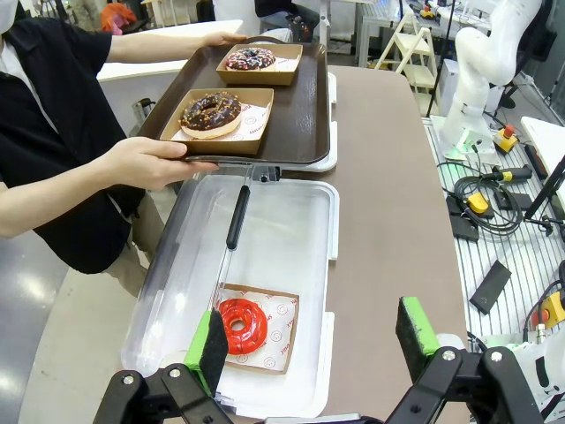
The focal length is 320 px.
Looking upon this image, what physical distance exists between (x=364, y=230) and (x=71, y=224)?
61.2 centimetres

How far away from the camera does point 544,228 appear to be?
29.76 inches

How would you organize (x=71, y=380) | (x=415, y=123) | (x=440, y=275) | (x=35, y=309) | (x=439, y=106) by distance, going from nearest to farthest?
(x=440, y=275), (x=415, y=123), (x=71, y=380), (x=35, y=309), (x=439, y=106)

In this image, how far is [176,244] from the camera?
0.574 m

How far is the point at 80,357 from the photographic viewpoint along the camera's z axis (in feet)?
4.124

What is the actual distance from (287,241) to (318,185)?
140 mm

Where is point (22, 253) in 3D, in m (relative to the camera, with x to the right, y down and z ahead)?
(-1.741, 0.246, 1.633)

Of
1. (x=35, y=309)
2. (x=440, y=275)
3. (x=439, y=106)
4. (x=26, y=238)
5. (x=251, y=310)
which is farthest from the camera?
(x=439, y=106)

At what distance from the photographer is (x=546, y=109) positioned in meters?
2.509

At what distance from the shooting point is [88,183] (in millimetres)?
379

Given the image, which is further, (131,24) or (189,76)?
(131,24)

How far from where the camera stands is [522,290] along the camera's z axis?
2.124 feet

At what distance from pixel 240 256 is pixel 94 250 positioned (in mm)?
379

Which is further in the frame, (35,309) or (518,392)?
(35,309)

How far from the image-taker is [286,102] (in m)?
0.533

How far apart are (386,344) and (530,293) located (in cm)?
50.5

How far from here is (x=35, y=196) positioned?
362 millimetres

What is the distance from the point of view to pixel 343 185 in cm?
68.3

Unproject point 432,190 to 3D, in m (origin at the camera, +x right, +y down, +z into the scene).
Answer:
(0.341, -0.059, 0.671)

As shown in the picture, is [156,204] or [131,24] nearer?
[156,204]

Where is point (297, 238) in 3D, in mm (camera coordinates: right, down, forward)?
(30, 42, 596)

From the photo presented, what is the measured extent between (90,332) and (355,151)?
1489mm

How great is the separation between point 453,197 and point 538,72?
3537 millimetres
